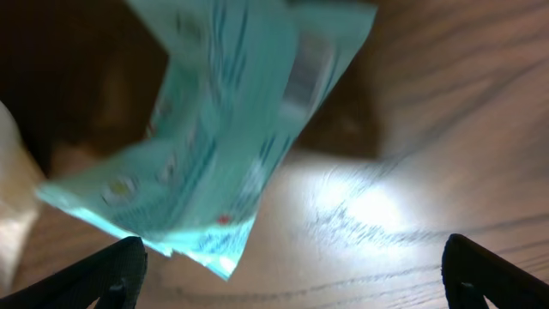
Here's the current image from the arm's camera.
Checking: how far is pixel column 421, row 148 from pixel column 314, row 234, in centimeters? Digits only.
6.6
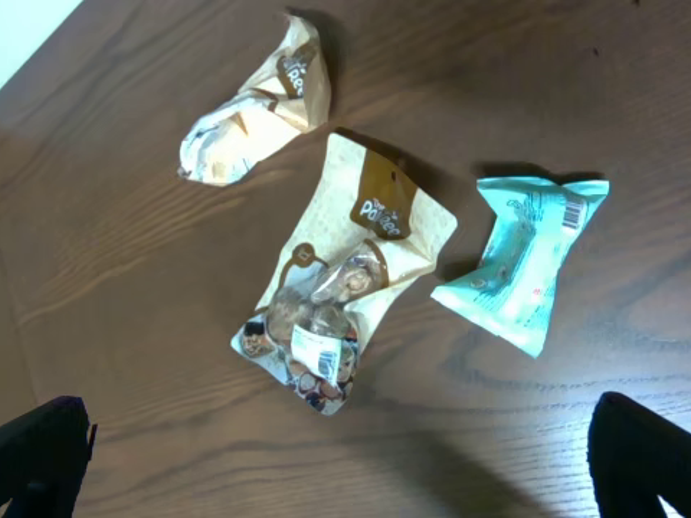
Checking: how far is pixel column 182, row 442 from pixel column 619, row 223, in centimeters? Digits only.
47.5
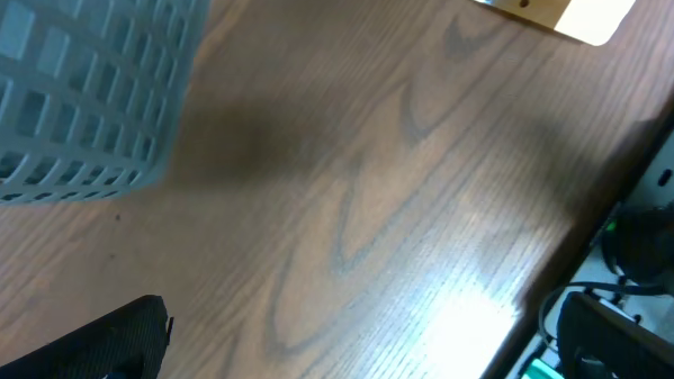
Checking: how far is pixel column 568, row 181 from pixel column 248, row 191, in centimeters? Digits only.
29.4
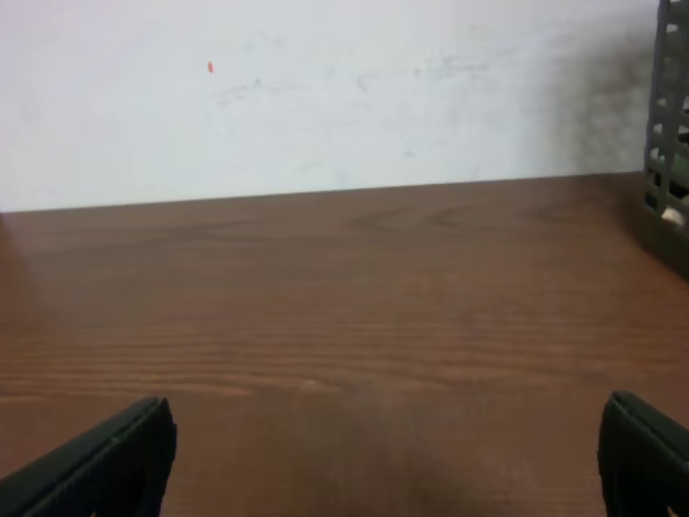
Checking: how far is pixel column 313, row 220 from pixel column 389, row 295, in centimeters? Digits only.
17.7
